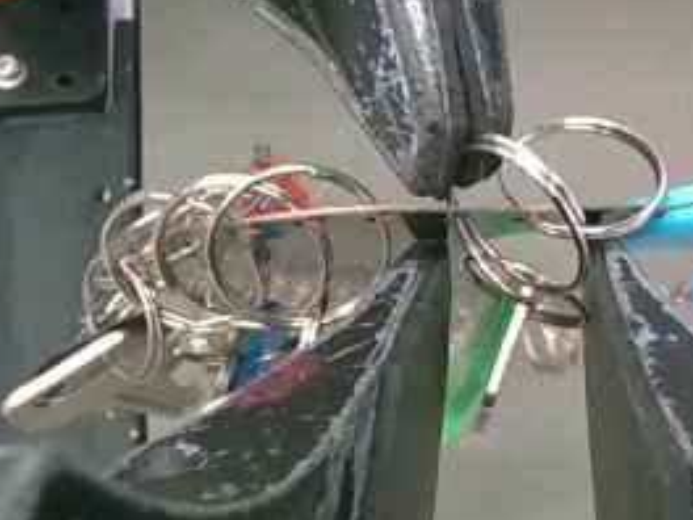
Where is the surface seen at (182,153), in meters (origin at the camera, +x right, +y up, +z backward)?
(-0.064, 0.043, -0.429)

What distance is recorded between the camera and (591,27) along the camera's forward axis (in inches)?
18.46

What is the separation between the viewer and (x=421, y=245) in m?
0.143

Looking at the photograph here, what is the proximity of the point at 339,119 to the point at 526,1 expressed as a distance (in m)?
0.113

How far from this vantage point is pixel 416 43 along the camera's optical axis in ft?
0.395

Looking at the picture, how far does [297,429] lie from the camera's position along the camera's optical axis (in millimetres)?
87

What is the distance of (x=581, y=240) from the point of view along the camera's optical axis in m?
0.139

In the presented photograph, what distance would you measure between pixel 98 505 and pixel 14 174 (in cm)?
39.8

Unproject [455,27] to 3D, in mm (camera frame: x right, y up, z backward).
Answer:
(13, 28, -122)

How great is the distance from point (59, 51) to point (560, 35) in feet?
0.712

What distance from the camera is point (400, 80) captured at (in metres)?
0.122

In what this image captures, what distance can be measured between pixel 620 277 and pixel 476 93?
29 mm

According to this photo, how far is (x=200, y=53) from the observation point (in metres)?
0.453

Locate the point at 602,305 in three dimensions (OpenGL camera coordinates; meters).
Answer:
(0.029, -0.005, -0.116)

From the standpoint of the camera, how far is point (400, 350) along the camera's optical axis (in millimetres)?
105

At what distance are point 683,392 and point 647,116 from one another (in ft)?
1.243

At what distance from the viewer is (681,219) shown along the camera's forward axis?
14.1 cm
